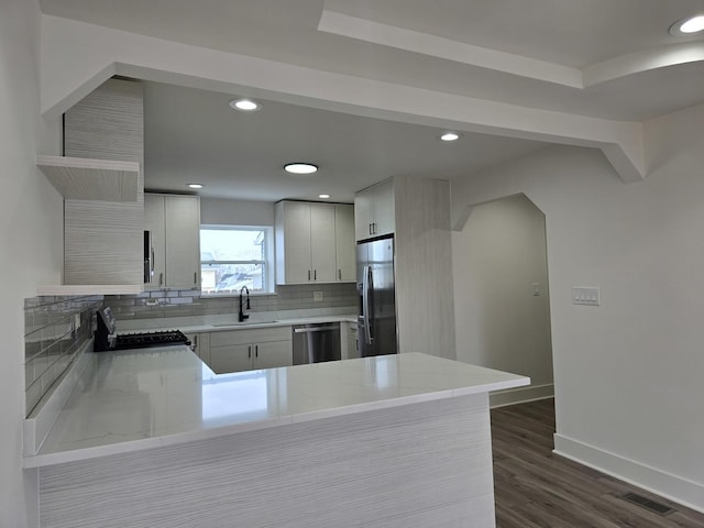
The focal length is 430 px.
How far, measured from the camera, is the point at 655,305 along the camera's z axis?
2.69m

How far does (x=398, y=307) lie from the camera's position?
162 inches

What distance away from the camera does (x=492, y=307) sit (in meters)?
4.64

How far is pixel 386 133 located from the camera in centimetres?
289

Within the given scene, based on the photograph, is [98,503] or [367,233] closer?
[98,503]

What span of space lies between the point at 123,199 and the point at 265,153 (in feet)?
5.23

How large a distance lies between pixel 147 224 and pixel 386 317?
2.61 m

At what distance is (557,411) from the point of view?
3.40 metres

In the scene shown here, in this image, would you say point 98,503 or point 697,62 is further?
point 697,62

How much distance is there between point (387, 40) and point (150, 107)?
4.66 ft

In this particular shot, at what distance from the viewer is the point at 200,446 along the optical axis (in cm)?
140

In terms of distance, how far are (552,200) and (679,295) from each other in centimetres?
113

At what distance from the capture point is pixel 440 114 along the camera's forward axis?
211cm

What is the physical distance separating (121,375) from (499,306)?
3.78m

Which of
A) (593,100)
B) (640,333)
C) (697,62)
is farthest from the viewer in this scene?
(640,333)

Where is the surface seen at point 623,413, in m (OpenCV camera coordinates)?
(1.82, 1.00, 2.89)

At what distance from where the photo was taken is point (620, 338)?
2.89m

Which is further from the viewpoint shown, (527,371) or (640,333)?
(527,371)

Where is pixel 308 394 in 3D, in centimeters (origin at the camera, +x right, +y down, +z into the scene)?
(-16, 47, 155)

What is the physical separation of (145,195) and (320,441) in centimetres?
369

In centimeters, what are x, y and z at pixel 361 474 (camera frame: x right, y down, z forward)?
(4, 80, 163)

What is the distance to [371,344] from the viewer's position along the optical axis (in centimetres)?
443

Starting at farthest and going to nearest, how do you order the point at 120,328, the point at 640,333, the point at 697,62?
the point at 120,328 → the point at 640,333 → the point at 697,62
